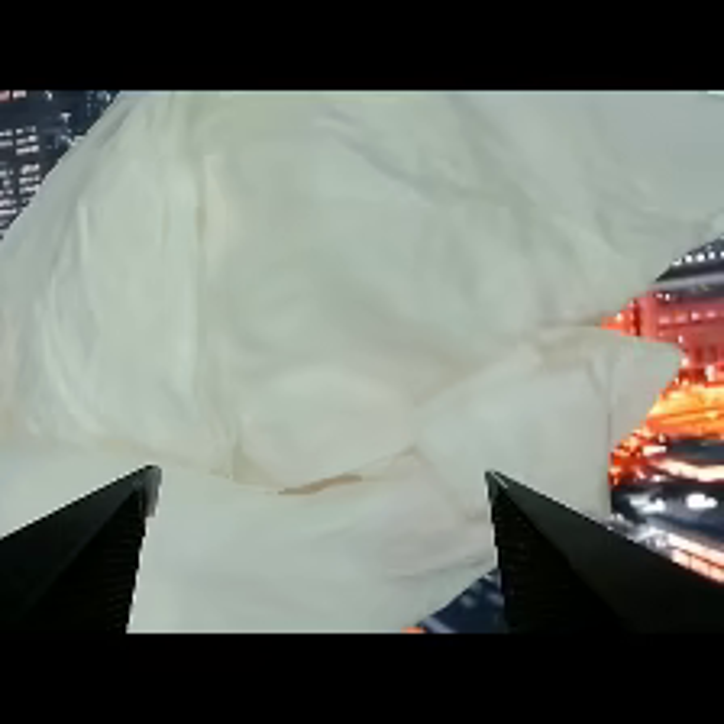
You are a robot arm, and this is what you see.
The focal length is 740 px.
How far into the scene is the spot at (269, 260), counting from the camera? I need it in meters.
about 0.37 meters
Please determine how far apart the spot at (269, 260) and the spot at (686, 496) are. I need it in meters.
about 0.23 meters
Quick one: depth of the spot at (121, 337)? I need it in meters.
about 0.40 meters
What distance is the spot at (525, 124) from the camera at? I need it in meters.
about 0.35 meters
How far off is the spot at (680, 308) from whoever took this picture? I need it in meters.
about 0.34 meters
Estimate how far from the lens the spot at (88, 366) is. I need it in meters.
about 0.41 meters
What's the distance to the spot at (686, 496) from the camera position? I need it in meters.
about 0.35 meters
distance from camera to the spot at (172, 509)? I need it in meters.
about 0.40 meters
